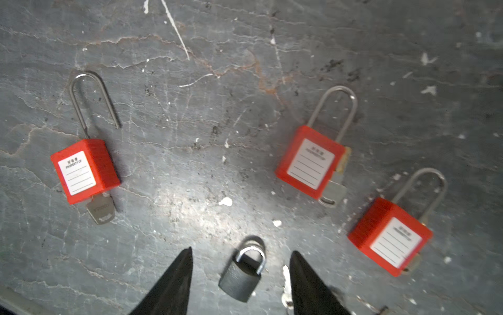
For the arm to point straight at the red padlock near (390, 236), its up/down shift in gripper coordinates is 3 centimetres down.
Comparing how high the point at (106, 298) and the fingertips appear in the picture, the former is lower.
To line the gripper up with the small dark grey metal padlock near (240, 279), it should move 0 centimetres right and 8 centimetres down.
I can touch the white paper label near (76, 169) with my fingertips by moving 14 centimetres left, 1 centimetre up and 8 centimetres forward.
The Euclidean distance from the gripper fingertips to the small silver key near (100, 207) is 15 centimetres.
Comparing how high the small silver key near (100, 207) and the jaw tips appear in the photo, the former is higher.
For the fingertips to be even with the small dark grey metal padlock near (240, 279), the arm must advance 4 centimetres.
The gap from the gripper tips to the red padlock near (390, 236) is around 13 centimetres.
